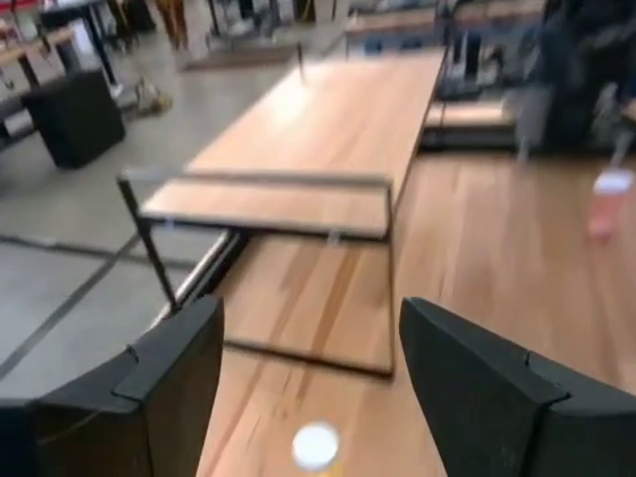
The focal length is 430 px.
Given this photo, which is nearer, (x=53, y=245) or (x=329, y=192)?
(x=329, y=192)

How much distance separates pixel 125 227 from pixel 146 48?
2995 millimetres

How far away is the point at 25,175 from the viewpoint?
298.9 cm

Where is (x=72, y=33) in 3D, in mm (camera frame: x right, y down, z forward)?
(-2069, -1726, 3434)

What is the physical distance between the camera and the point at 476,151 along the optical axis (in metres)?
0.637

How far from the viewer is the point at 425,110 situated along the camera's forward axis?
412mm

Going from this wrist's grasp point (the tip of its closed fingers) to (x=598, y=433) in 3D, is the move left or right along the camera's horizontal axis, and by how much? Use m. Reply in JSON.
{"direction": "right", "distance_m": 0.032}

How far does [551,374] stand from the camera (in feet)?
0.230

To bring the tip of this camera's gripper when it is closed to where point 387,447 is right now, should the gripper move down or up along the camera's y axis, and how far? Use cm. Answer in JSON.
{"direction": "down", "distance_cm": 12.7}

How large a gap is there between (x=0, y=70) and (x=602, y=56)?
4030mm

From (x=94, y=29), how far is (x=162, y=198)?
4.227 m

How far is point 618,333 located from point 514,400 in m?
0.365

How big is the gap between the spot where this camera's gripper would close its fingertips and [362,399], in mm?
253

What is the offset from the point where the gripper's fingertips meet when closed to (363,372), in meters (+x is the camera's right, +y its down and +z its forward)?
(0.036, 0.091, 0.246)

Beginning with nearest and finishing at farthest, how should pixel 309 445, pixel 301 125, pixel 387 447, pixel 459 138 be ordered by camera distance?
pixel 309 445
pixel 387 447
pixel 301 125
pixel 459 138

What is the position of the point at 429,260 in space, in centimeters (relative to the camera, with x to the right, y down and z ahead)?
(11.6, 2.3, 46.1)

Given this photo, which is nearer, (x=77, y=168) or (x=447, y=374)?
(x=447, y=374)

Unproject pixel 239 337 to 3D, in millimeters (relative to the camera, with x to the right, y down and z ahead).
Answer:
(-76, 94, 403)

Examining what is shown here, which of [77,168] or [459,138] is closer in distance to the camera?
[459,138]

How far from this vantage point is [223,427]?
32.9 cm

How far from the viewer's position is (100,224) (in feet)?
7.465

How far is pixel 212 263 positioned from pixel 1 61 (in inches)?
135.88

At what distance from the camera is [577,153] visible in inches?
23.19

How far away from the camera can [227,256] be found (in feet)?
1.595

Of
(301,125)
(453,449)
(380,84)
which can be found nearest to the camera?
(453,449)

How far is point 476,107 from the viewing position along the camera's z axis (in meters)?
0.731

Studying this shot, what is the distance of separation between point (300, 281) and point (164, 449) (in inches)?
15.50
